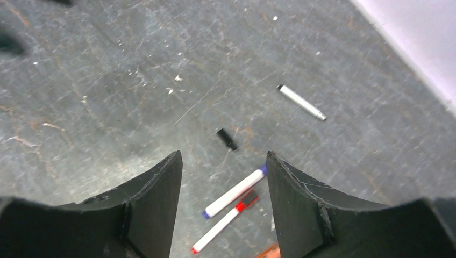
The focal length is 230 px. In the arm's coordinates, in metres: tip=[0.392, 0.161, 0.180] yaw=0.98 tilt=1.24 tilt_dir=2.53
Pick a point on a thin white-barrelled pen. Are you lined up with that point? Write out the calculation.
Thin white-barrelled pen: at (285, 91)
Spot straight below the gripper: (218, 186)
Offset right in the image ~ 0.100 m
Offset up in the image ~ 0.140 m
Image right, in the arm's axes = (cos(yaw), sin(yaw)) = (cos(0.98), sin(0.98)) = (0.557, 0.830)
Image up, in the arm's axes = (-sin(yaw), cos(yaw)) = (-0.830, 0.557)
Move = offset right * image right + offset up * image up = 0.100 * (0.557, 0.830) + 0.140 * (-0.830, 0.557) = (-0.061, 0.161) m
Goal = tip + move = (0.392, 0.161) + (-0.061, 0.161) = (0.331, 0.322) m
Length of the move = sqrt((-0.061)**2 + 0.161**2) = 0.172 m
Lined up (within 0.02 m)? 0.172 >= 0.02, so no
